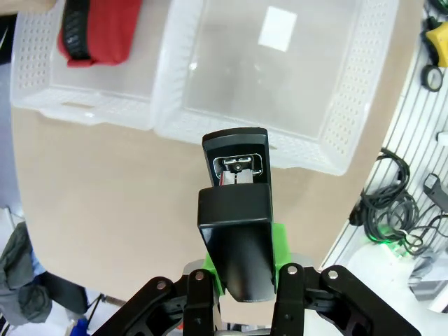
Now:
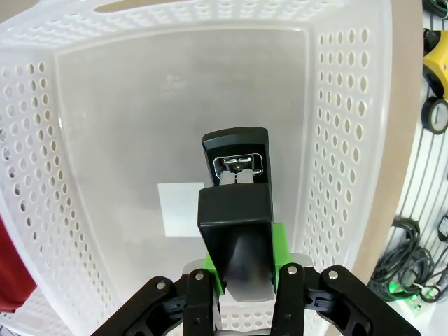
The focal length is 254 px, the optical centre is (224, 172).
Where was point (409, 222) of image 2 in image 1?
[402, 161]
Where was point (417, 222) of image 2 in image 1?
[408, 166]
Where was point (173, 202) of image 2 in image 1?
[271, 21]
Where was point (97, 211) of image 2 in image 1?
[213, 14]
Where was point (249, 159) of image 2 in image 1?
moved
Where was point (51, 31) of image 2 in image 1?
out of view
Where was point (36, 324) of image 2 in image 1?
[85, 109]
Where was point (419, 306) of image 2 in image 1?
[402, 255]
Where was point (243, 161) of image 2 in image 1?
moved
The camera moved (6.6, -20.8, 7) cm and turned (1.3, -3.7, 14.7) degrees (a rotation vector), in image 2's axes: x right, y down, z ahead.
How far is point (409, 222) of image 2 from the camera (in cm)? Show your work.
Same point in image 1: (402, 161)
Lens distortion: too large to triangulate
Estimated depth ≈ 37.8 cm
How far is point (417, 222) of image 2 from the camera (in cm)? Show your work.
Same point in image 1: (408, 166)
Lens distortion: too large to triangulate
Estimated depth ≈ 38.5 cm
